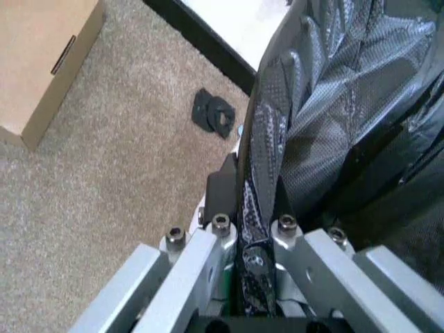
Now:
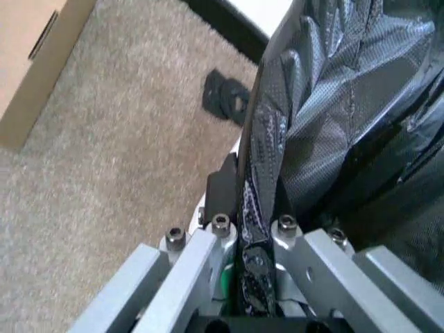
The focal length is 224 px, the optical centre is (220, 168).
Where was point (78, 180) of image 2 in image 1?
[84, 177]
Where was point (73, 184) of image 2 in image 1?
[80, 180]
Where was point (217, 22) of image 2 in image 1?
[205, 49]
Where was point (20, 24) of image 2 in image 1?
[44, 45]
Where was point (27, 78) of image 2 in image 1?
[48, 88]
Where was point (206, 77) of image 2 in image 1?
[195, 94]
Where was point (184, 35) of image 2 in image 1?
[177, 58]
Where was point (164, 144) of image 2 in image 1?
[158, 150]
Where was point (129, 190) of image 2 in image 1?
[127, 188]
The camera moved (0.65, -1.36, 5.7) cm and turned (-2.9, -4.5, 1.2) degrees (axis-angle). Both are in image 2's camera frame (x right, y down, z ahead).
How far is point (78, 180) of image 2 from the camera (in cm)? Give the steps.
Same point in image 1: (84, 177)
Lens distortion: small
Without the rotation = (84, 177) rotated by (2.9, 4.5, -1.2) degrees = (107, 168)
Parallax in x = 107 - 78 = 29 px
Pixels from centre = 107 - 220 = -113 px
Depth = (focal length × move right - pixels from centre × move ahead) / parallax = (224 × 0.65 - (-113) × 5.7) / 29 = (145.6 - (-644.1)) / 29 = 789.7 / 29 = 27.2 cm
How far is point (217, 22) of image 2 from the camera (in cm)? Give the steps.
Same point in image 1: (205, 49)
Lens distortion: small, but non-square pixels can throw off triangulation
Depth ≈ 38.0 cm
